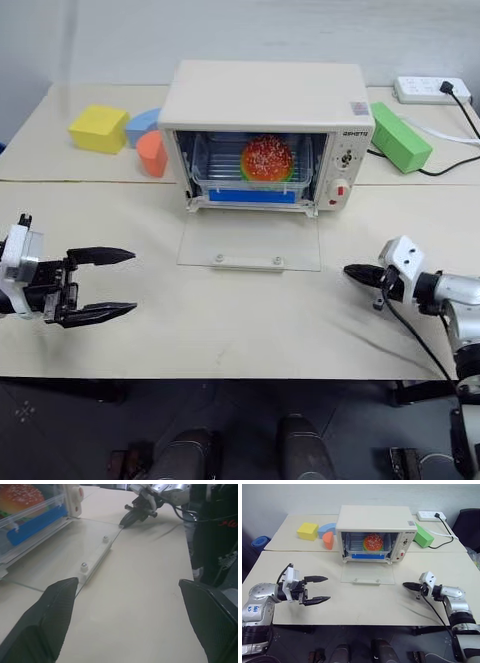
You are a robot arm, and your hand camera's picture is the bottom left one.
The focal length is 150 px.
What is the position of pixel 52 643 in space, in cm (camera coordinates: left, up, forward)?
(2.9, -3.0, 6.4)

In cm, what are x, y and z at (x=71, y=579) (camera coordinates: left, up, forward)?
(2.9, -0.3, 9.0)

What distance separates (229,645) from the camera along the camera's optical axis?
0.058 m

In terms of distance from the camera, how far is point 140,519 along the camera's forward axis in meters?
0.411

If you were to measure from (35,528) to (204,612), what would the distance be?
29.4cm

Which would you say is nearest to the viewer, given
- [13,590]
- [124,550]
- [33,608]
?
[33,608]

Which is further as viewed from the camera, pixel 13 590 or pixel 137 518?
pixel 137 518

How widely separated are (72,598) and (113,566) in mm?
195

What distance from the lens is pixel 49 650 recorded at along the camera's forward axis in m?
0.063

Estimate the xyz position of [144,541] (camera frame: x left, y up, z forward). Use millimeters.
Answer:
(-61, 76, 350)

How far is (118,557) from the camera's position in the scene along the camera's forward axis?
297 mm

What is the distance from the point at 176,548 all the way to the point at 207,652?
0.973ft

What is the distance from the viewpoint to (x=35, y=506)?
10.20 inches

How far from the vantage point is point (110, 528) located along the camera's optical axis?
390 millimetres

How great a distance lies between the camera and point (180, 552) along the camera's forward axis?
0.324 metres

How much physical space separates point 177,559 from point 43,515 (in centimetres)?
28.1

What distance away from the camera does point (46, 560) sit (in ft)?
0.927

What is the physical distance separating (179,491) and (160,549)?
0.171 m

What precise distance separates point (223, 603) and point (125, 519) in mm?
373

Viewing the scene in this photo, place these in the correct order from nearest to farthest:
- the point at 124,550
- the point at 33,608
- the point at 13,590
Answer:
the point at 33,608
the point at 13,590
the point at 124,550

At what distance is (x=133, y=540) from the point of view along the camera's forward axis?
13.93 inches

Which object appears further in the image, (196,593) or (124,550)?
(124,550)

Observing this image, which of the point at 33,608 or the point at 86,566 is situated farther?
the point at 86,566
